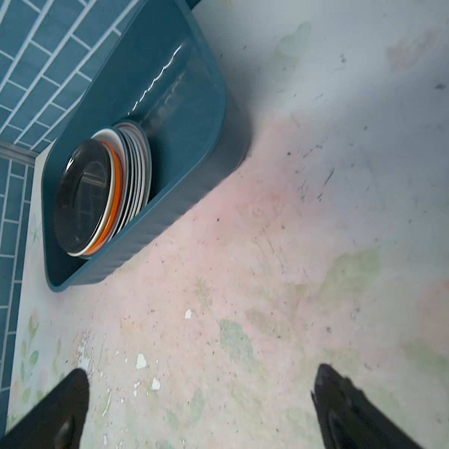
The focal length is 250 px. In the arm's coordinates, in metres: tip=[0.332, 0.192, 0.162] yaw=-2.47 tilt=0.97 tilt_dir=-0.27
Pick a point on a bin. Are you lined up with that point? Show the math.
Bin: at (182, 116)
Where the gripper would land if lowered vertically: (314, 339)
Gap right in the image ≈ -0.134 m
Gap up in the image ≈ 0.260 m
Image right, in the arm's axes = (cos(yaw), sin(yaw)) = (cos(-2.47), sin(-2.47)) = (-0.783, -0.622)
Image up, in the arm's axes = (-sin(yaw), cos(yaw)) = (0.622, -0.783)
Move = gap right * image right + gap up * image up = -0.134 * (-0.783, -0.622) + 0.260 * (0.622, -0.783) = (0.267, -0.120) m
Target = tip + move = (0.332, 0.192) + (0.267, -0.120) = (0.599, 0.072) m
Distance to move = sqrt(0.267^2 + (-0.120)^2) = 0.293 m
Lined up (within 0.02 m)? 0.293 >= 0.02, so no
